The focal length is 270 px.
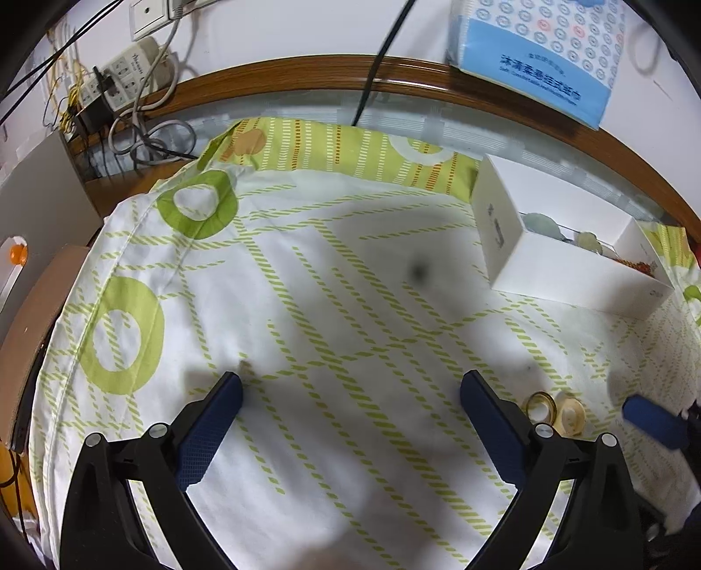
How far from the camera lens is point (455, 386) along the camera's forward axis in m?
0.110

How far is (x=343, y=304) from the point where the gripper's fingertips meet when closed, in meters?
0.032

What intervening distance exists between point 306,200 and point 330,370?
12.3 cm

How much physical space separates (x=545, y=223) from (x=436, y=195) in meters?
0.090

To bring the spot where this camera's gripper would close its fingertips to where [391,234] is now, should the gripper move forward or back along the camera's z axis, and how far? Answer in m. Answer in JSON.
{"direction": "forward", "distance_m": 0.031}

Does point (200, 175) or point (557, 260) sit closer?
point (557, 260)

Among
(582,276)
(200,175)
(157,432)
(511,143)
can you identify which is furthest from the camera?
(511,143)

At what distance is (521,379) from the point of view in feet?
0.362

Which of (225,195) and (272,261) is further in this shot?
(225,195)

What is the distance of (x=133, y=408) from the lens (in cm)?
9.5

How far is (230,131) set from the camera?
0.207 m

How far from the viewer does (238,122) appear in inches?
8.28

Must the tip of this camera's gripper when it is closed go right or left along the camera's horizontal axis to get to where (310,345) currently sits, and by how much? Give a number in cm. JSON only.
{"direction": "left", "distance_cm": 1.8}

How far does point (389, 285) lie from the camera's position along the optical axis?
0.140m

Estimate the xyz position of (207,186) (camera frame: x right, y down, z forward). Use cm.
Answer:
(-10.3, -8.1, 16.2)

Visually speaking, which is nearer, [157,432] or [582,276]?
[157,432]

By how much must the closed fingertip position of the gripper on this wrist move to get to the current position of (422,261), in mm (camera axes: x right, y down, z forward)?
(41, -56, 20)

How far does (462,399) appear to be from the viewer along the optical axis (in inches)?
4.12

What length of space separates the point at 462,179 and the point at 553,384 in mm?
174

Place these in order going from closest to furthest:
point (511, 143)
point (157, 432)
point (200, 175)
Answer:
point (157, 432)
point (200, 175)
point (511, 143)

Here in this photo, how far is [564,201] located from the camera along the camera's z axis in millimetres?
165

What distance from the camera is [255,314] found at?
12.7 centimetres

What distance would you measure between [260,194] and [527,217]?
20.1 cm

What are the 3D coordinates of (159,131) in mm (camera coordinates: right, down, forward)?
(-274, -239, 256)

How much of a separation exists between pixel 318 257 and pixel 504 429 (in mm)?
124

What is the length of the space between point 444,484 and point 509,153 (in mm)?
323

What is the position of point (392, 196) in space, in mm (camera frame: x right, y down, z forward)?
(30, -74, 185)
